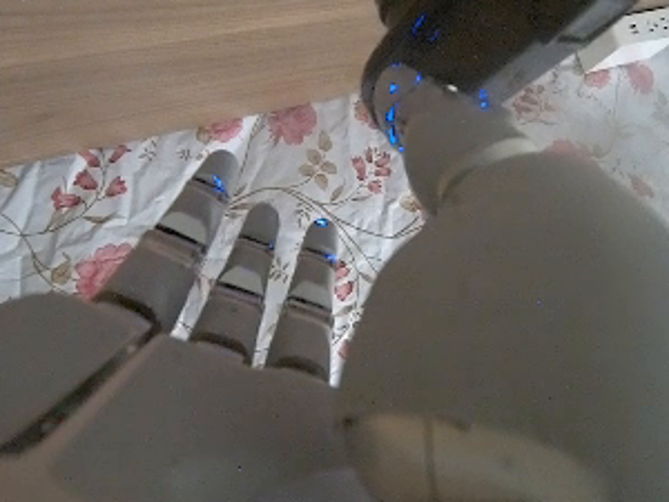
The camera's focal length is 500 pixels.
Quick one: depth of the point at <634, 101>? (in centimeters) 77.2 cm.
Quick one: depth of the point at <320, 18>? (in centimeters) 46.4 cm.
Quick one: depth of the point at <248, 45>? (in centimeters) 46.8 cm.
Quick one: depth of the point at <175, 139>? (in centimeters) 58.2 cm.
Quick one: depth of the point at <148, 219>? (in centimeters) 55.9 cm.
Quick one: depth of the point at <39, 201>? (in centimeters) 54.1 cm.
